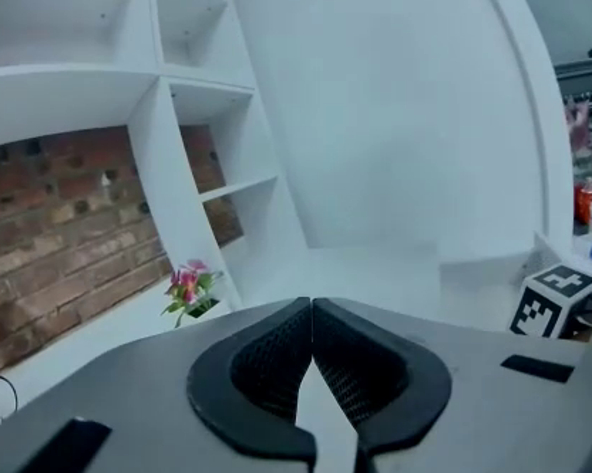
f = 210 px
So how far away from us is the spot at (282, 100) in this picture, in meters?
0.611 m

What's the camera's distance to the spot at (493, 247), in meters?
0.516 m

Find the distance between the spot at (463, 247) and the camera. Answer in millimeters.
558 mm

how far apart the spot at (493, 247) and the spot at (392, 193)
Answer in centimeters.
36.2 cm

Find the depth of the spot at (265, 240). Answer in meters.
0.692 m

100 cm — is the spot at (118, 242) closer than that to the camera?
yep

